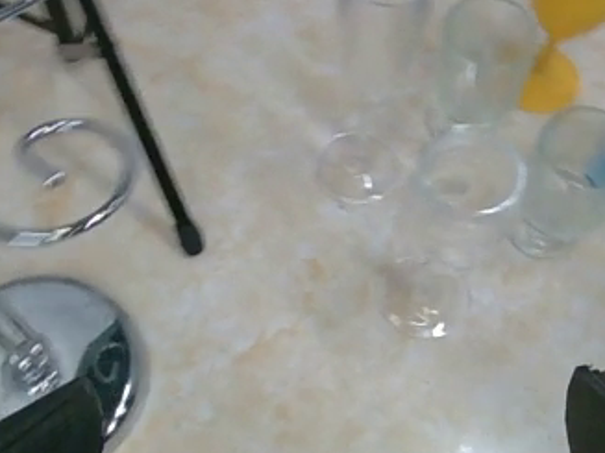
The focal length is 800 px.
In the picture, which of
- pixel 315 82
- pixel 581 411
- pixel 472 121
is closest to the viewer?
pixel 581 411

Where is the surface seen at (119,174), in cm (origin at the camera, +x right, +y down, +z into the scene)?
(-14.2, -3.9, 63.9)

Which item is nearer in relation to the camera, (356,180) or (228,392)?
(228,392)

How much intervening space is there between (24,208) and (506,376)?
1.259 ft

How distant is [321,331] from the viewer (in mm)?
581

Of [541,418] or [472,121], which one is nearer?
[541,418]

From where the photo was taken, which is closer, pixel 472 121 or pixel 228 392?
pixel 228 392

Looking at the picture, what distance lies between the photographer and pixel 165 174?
0.572 m

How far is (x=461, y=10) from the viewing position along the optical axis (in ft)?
1.909

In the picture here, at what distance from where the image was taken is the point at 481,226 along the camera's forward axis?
44.0 centimetres

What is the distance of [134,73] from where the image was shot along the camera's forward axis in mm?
688

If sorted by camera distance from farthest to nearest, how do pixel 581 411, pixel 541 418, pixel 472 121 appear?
1. pixel 472 121
2. pixel 541 418
3. pixel 581 411

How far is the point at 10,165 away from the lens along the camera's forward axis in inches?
25.28

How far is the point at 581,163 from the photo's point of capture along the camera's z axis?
0.541 metres

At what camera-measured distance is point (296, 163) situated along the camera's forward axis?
0.649m

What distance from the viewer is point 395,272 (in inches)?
23.79

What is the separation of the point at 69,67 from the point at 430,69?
304 millimetres

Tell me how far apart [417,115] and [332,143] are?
0.255 ft

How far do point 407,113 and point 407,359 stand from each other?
21.6 cm

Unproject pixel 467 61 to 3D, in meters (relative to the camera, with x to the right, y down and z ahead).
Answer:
(0.120, -0.118, 0.583)

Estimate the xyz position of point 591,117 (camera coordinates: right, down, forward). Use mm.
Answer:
(196, -73, 539)

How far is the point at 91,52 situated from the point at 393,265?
0.314m

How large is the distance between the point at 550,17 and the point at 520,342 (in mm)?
241
